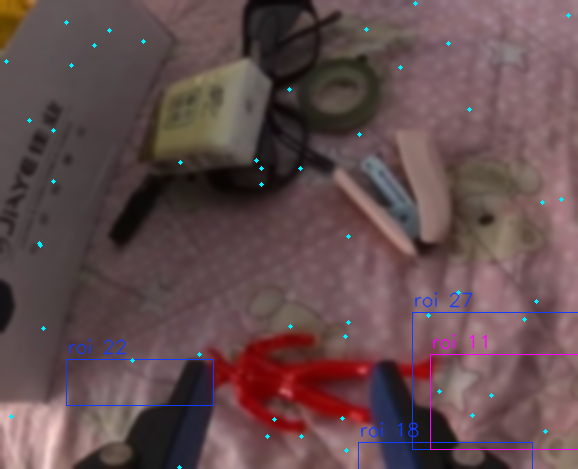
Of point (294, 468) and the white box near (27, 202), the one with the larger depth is the white box near (27, 202).
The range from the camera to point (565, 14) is 20 cm.
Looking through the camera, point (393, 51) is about 24 cm away.
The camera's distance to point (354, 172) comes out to 23 cm.
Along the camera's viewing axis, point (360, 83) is 24 cm out.
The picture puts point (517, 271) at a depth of 18 cm.
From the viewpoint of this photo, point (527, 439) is 16 cm away.
